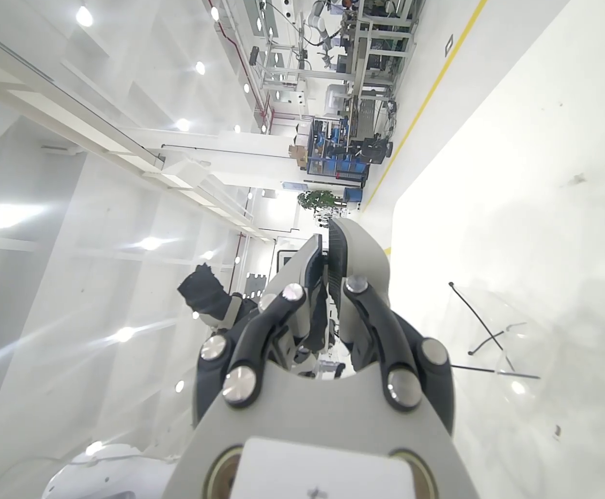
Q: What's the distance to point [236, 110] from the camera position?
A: 6.08 m
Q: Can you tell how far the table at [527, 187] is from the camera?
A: 0.20 m
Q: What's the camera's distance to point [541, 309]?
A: 0.18 m
